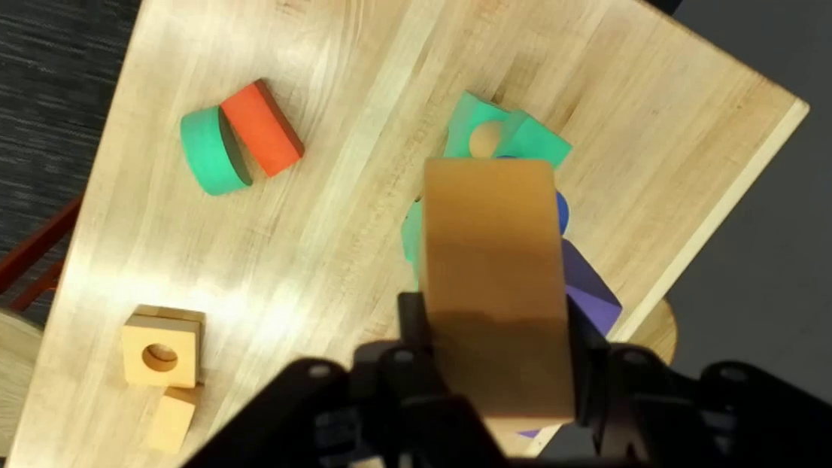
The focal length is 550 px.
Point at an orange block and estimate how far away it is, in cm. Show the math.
Position in the image: (256, 117)
Endpoints: (240, 91), (287, 167)
Size in pixels = sqrt((287 - 240)^2 + (167 - 91)^2) = 89 px
Actual size: about 7.5 cm
Distance = focal length * actual size / size in pixels = 550 * 7.5 / 89 = 46.3 cm
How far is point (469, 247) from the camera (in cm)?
15.3
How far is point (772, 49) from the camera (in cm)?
150.1
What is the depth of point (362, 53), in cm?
49.5
